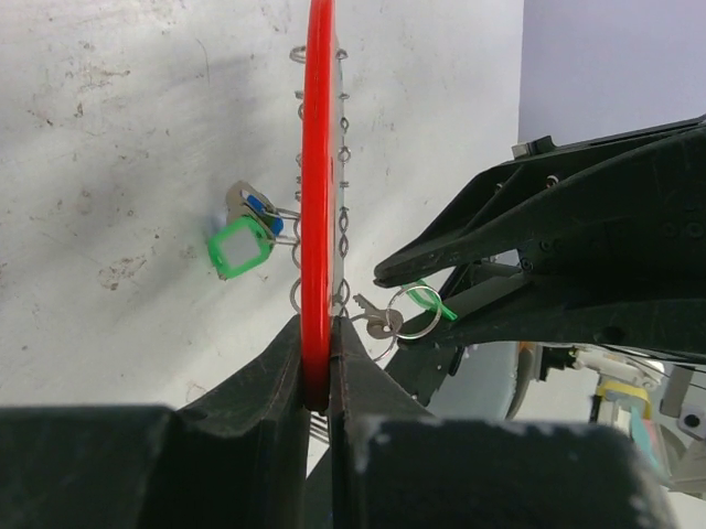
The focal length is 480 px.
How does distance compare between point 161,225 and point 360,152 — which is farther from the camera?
point 360,152

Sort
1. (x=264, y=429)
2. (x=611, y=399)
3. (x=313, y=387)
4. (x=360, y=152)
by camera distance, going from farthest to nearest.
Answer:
(x=611, y=399), (x=360, y=152), (x=313, y=387), (x=264, y=429)

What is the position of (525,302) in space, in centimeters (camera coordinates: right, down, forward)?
(6.9, 1.5, 19.3)

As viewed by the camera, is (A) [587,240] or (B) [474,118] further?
(B) [474,118]

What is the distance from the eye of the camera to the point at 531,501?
0.098 ft

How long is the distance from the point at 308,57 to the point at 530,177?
4.65 inches

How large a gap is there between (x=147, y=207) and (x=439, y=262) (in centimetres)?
12.3

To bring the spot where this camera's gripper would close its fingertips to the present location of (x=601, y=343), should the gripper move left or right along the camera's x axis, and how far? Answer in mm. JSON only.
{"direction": "right", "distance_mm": 103}

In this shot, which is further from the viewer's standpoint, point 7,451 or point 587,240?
point 587,240

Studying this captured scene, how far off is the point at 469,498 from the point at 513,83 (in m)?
0.697

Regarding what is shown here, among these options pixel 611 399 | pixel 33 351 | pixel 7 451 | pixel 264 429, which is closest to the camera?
pixel 7 451

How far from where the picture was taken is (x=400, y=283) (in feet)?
0.625

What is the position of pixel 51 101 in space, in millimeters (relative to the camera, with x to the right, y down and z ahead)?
(-103, -56, 159)

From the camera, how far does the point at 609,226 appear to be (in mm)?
183

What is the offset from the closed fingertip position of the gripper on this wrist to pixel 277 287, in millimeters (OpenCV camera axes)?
(-35, -5, 136)

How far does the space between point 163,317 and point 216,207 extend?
5.8cm

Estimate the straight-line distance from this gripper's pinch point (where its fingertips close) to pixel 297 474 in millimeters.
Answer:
59

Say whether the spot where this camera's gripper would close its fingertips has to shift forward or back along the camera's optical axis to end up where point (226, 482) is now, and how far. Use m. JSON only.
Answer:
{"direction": "back", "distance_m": 0.099}

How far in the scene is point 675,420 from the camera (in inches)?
35.57

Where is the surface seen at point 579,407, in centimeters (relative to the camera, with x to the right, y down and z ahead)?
(136.7, 86.1, 289.3)

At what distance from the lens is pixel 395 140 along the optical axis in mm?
382

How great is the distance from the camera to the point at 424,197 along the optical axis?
1.487 ft

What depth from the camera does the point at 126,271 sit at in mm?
195

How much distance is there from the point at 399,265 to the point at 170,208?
10.4 centimetres

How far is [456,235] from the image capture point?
0.199 metres

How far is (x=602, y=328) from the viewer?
17.8 cm

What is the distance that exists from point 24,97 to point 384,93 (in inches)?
9.93
